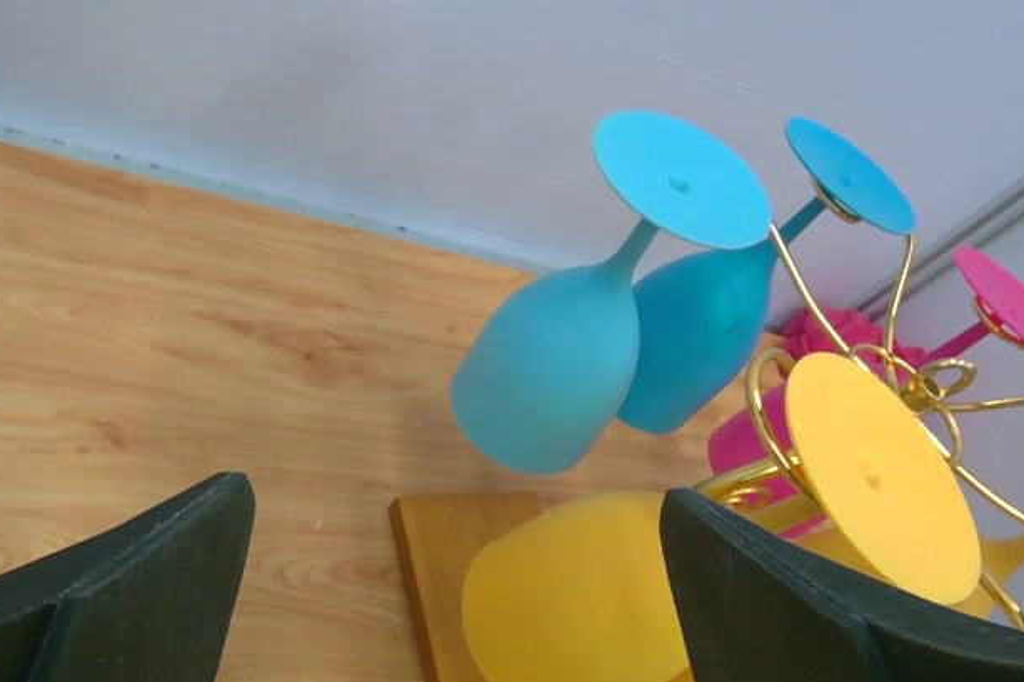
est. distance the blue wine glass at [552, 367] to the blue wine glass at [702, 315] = 10 cm.
